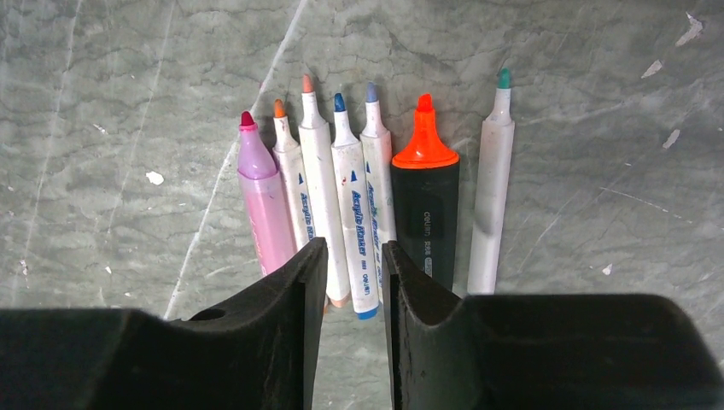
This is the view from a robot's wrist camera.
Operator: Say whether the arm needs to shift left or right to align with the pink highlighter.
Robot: Left.
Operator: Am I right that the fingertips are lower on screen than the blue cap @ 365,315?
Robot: No.
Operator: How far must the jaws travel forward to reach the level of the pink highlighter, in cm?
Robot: 2.2 cm.
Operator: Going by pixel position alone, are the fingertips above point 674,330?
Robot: Yes.
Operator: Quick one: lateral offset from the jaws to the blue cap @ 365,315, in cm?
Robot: Right: 0.4 cm.
